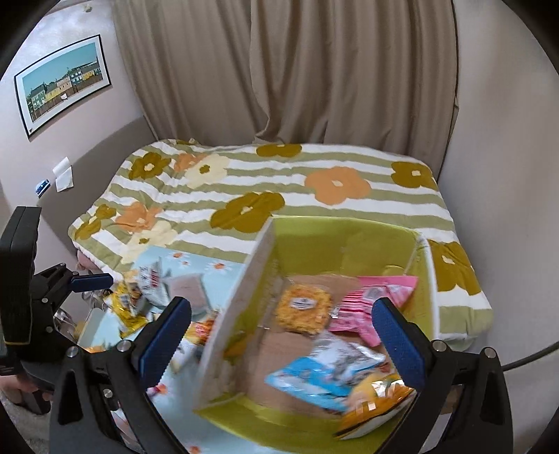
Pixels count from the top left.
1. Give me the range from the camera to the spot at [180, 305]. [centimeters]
10.0 cm, roughly.
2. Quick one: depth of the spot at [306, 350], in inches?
About 11.2 in.
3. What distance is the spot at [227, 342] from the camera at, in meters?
0.231 m from the camera.
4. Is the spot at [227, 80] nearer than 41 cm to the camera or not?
No
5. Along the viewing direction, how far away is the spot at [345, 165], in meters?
About 0.917 m.
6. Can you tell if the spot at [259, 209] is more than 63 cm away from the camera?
Yes
